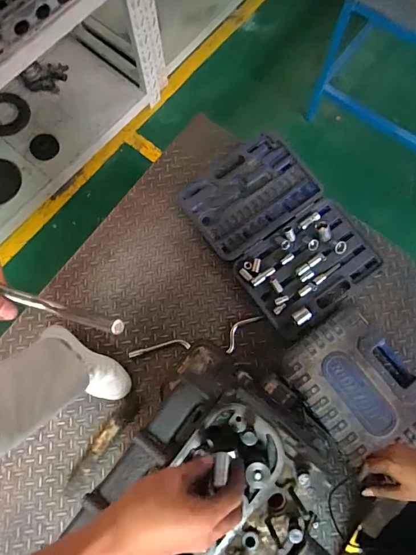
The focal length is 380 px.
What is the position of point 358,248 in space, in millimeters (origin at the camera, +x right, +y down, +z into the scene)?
(439, -86, 1123)

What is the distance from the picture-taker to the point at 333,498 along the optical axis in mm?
1005

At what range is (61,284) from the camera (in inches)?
45.90

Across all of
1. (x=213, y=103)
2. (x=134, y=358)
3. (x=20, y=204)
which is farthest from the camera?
(x=213, y=103)

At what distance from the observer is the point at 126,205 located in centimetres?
122.5

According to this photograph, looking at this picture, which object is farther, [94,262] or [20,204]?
[20,204]

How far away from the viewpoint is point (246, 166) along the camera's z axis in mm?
1182

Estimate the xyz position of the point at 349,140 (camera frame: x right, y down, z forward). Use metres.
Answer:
(0.750, -0.729, 2.042)

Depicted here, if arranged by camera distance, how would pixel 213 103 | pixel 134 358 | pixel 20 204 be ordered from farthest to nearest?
pixel 213 103
pixel 20 204
pixel 134 358

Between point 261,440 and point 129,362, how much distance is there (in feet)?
2.202

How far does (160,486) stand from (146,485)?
0.57 inches

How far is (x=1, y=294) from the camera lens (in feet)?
1.141

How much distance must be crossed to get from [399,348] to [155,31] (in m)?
1.673

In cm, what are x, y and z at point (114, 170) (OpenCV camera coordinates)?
(-49.7, -57.3, 204.9)

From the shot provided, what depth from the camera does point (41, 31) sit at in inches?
53.22

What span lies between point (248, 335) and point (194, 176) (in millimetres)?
522

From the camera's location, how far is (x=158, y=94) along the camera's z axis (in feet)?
6.700

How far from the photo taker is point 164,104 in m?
2.306

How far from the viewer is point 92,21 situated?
6.704 ft

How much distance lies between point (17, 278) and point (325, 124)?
68.92 inches

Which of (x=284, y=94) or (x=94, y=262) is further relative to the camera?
(x=284, y=94)

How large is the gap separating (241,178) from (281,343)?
0.508 meters

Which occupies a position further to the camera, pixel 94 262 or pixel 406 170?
pixel 406 170
